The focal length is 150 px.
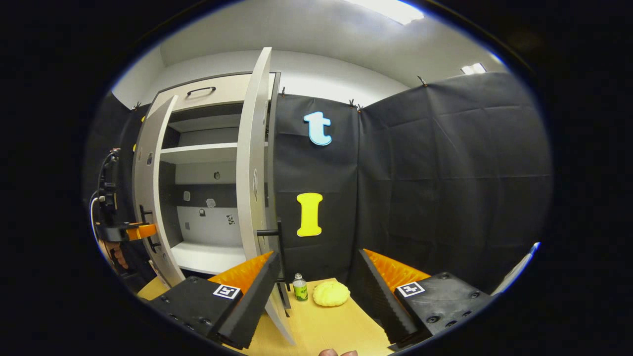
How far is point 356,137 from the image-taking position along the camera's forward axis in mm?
885

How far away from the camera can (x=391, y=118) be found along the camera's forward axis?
656 millimetres

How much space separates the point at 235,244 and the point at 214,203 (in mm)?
218

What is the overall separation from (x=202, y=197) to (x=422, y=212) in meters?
0.978

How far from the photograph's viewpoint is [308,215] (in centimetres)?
80.3

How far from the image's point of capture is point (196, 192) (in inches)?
18.22

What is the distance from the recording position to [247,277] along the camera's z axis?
0.267 feet

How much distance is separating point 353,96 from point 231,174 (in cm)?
100.5

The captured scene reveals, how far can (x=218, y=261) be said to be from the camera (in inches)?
15.88

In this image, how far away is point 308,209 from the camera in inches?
31.47

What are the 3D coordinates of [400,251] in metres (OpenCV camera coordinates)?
(0.445, 0.375, 0.633)

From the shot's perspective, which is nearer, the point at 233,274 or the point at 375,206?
the point at 233,274

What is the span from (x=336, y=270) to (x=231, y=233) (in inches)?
30.07

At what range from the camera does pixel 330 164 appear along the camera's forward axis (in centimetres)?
82.8

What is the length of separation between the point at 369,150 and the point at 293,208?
0.577 m

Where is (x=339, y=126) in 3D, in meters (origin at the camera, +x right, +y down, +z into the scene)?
(0.134, -0.435, 0.828)

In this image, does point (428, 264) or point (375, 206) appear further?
point (375, 206)

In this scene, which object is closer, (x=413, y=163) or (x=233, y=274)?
(x=233, y=274)

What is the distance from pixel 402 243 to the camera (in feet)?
2.076

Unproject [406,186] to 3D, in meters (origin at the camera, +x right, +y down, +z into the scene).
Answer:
(0.440, -0.021, 0.635)

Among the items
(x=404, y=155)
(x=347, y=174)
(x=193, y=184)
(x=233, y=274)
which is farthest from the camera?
(x=347, y=174)

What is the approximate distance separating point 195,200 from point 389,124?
1052mm

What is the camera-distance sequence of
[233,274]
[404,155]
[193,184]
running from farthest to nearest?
[404,155], [193,184], [233,274]
